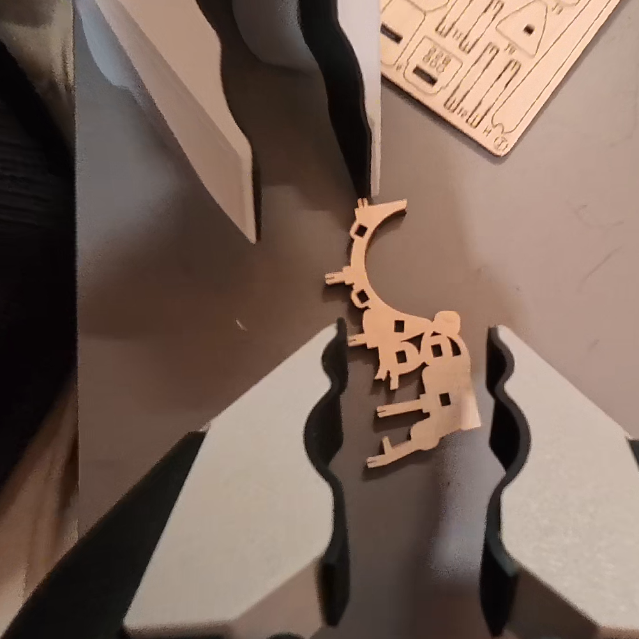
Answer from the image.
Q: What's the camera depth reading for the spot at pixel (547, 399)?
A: 0.094 meters.
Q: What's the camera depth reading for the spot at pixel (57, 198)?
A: 0.260 meters.
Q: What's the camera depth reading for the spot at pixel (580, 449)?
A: 0.080 meters.
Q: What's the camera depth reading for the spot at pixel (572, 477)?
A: 0.075 meters.
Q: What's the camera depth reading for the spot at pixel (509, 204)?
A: 0.177 meters.
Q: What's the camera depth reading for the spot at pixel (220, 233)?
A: 0.191 meters.
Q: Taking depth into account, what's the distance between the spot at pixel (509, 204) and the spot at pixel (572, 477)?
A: 0.125 meters.
